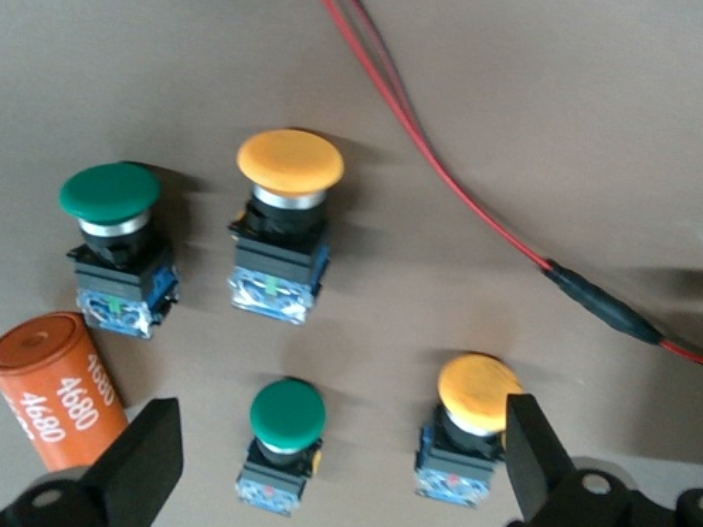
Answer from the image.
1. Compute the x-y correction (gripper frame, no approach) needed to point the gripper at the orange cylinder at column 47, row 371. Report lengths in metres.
0.16 m to the left / 0.03 m down
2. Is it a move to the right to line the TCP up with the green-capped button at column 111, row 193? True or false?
false
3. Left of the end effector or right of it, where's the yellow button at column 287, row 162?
left
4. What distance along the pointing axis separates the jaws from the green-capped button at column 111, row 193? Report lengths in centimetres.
7 cm
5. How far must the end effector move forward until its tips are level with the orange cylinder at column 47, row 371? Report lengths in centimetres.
11 cm
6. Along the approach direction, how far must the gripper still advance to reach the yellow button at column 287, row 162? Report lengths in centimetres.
5 cm
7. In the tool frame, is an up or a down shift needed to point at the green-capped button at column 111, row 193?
up
